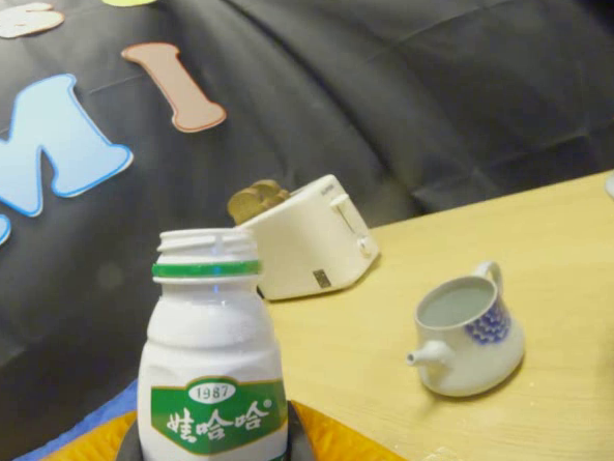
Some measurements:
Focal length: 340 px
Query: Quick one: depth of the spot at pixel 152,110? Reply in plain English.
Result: Depth: 22.1 in.
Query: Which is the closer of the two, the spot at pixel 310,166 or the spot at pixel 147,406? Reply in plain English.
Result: The spot at pixel 147,406 is nearer the lens.
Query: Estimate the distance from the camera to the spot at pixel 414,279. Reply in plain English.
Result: It's 17.5 in away.
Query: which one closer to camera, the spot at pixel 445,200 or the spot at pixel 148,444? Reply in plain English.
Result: The spot at pixel 148,444 is closest.
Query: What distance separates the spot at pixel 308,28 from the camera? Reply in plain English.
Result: Looks like 28.2 in.
